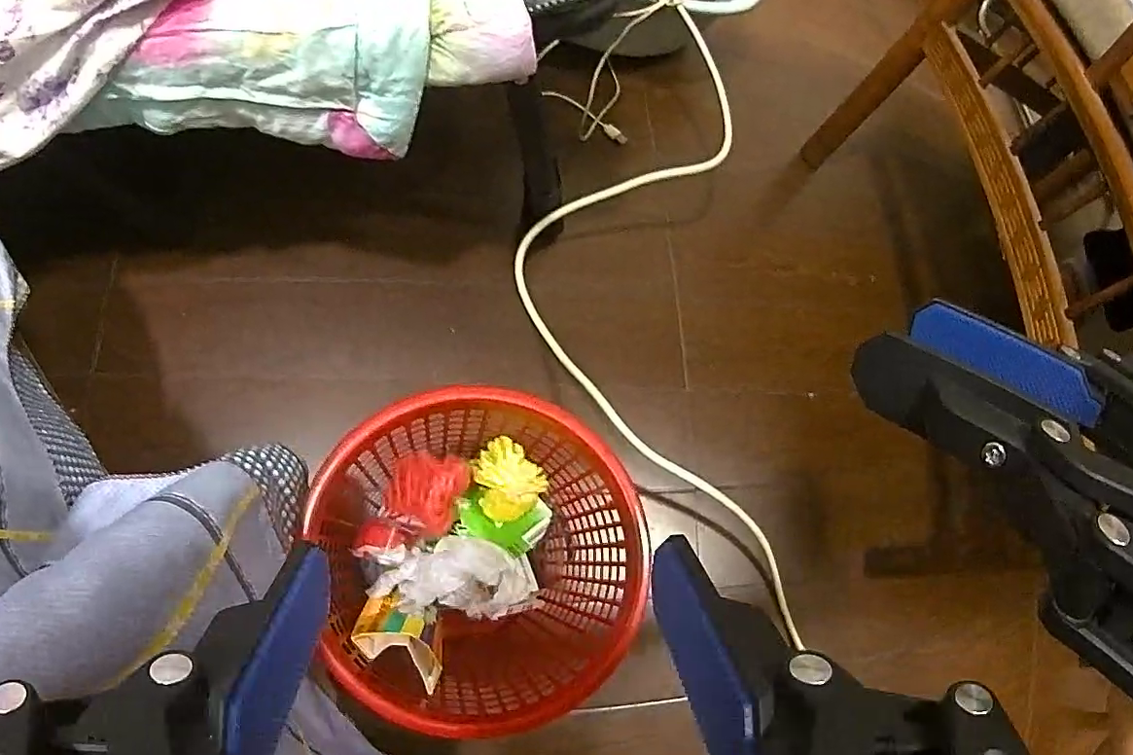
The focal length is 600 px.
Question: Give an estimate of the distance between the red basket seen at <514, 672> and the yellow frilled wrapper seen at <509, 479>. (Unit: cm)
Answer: 13.5 centimeters

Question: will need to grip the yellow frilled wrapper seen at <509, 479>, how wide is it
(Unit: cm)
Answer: 5.0 centimeters

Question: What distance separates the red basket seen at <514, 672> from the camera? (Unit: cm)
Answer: 37.9 centimeters

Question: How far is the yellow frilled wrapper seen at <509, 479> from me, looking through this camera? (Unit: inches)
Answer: 15.4 inches

